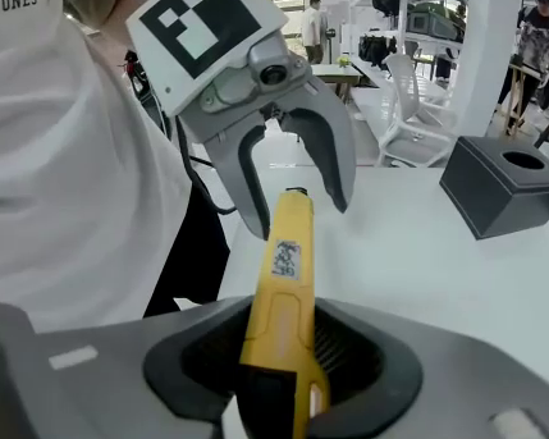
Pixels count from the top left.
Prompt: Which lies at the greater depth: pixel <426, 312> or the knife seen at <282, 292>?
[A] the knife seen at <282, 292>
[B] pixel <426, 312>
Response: B

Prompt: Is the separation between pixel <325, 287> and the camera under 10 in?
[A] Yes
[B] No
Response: A

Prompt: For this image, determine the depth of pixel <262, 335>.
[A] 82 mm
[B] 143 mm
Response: A

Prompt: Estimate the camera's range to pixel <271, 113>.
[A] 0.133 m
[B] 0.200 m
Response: A

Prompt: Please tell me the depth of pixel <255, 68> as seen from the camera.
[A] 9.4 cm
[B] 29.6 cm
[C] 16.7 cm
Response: A

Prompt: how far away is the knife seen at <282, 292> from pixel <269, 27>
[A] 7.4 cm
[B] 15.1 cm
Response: B

